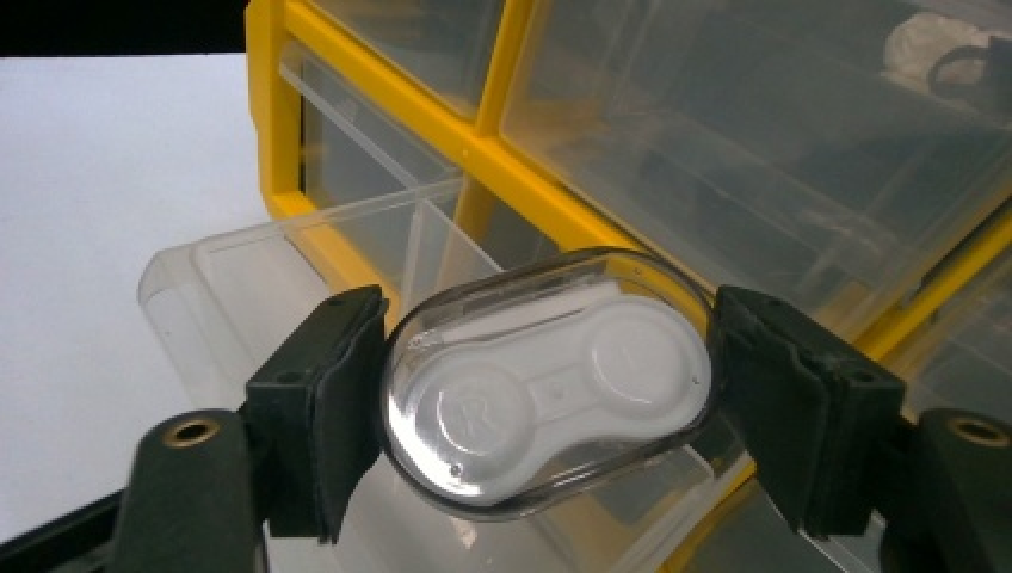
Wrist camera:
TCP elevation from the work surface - 5 inches.
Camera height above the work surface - 8 inches.
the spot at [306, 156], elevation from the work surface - 2 inches.
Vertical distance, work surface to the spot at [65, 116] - 0 inches.
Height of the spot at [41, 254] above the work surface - 0 inches.
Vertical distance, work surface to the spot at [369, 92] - 4 inches.
